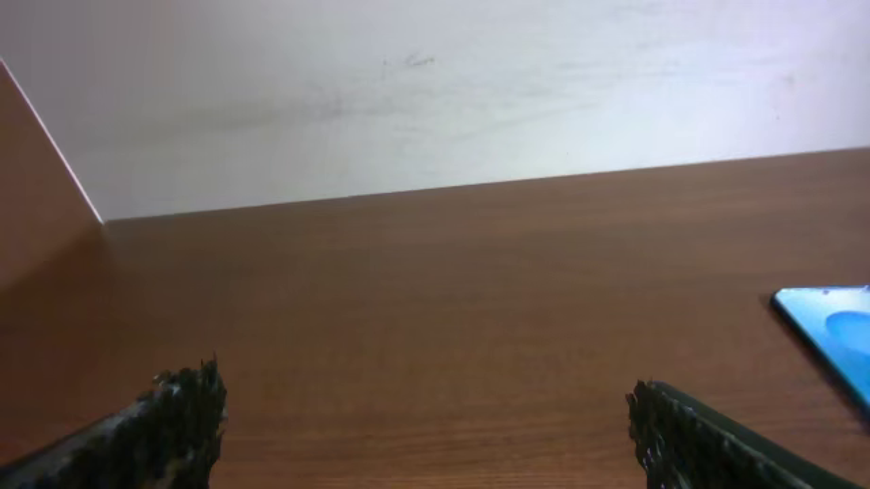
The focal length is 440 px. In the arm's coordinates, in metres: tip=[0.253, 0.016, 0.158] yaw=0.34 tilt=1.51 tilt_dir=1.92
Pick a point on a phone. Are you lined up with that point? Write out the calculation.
Phone: at (825, 311)
Where the gripper would land, going straight down: below the image
Gap right in the image ≈ 0.268 m
Gap up in the image ≈ 0.188 m
Image right, in the arm's axes = (cos(yaw), sin(yaw)) = (cos(0.34), sin(0.34)) = (0.943, 0.333)
Image up, in the arm's axes = (-sin(yaw), cos(yaw)) = (-0.333, 0.943)
Move = gap right · image right + gap up · image up = 0.268 · (0.943, 0.333) + 0.188 · (-0.333, 0.943) = (0.190, 0.267) m
New position = tip + move = (0.253, 0.016) + (0.190, 0.267) = (0.443, 0.283) m
Distance to move = √(0.190² + 0.267²) = 0.328 m
Lined up (within 0.02 m)? 0.328 ≥ 0.02, so no
